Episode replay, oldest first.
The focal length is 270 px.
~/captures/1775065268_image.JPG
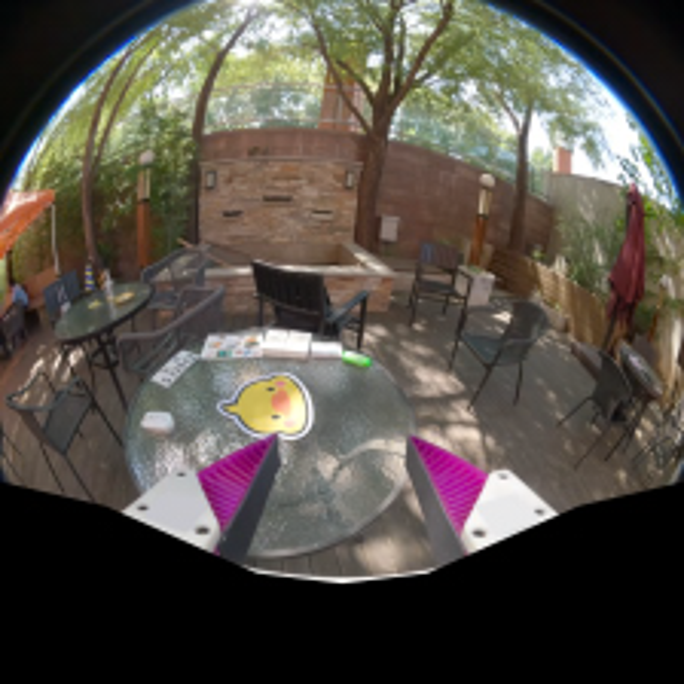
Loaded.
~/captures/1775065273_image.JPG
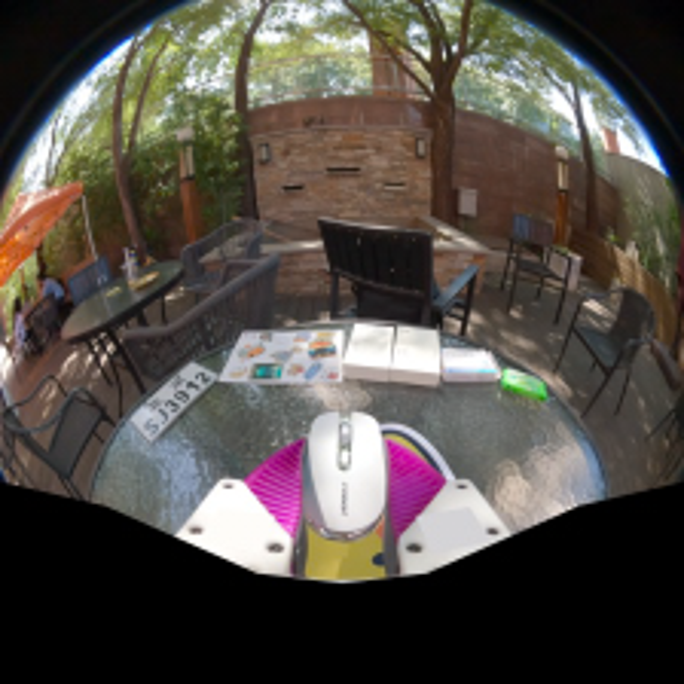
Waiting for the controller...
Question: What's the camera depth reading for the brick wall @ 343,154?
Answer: approx. 10.0 feet

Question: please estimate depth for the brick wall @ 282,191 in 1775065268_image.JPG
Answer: approx. 11.9 feet

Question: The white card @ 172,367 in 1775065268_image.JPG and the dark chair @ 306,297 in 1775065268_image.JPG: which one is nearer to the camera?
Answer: the white card

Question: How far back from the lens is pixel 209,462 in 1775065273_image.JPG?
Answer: approx. 0.9 feet

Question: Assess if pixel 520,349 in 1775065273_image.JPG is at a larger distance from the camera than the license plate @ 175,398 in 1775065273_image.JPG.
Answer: yes

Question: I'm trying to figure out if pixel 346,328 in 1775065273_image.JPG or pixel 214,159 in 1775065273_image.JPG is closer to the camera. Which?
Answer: pixel 346,328 in 1775065273_image.JPG

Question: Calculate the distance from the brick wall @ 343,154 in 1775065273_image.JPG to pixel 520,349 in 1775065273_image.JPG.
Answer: approx. 10.8 feet

